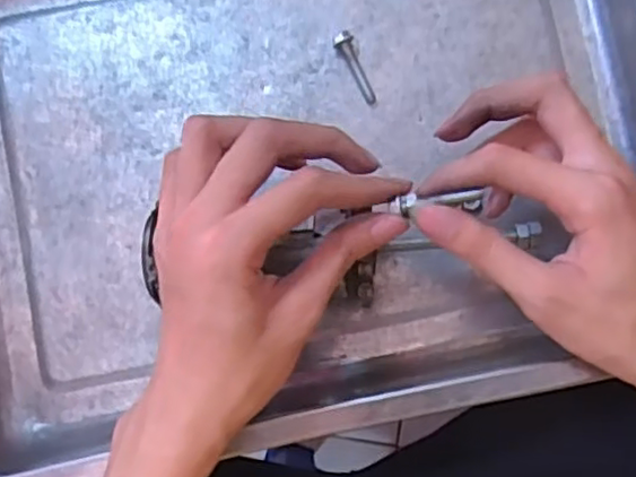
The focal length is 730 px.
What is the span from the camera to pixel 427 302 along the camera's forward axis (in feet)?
1.267

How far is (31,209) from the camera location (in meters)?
0.399

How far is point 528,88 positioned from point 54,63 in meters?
0.254

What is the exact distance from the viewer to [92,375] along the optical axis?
0.386 metres

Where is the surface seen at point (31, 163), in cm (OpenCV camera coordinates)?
(-15.4, -4.0, 40.1)

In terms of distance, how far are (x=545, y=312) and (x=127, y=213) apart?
8.88 inches

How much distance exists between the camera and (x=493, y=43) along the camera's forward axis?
0.396 metres

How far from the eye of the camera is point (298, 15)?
404 mm

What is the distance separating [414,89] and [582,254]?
0.149 meters

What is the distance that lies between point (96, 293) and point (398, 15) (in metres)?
0.222

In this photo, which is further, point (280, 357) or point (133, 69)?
point (133, 69)

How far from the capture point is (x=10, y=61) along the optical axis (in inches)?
15.95

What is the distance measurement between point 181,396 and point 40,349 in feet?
0.412

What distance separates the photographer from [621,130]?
0.379 meters

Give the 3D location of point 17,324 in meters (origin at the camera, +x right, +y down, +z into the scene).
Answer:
(-0.157, 0.045, 0.392)

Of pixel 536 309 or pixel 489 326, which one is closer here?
pixel 536 309

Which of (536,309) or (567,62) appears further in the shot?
(567,62)

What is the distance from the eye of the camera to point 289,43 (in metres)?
0.403

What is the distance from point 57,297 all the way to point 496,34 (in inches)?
10.84

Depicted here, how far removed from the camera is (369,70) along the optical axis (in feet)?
1.308

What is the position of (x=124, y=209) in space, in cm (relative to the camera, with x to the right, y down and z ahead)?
(-10.3, -1.6, 39.9)
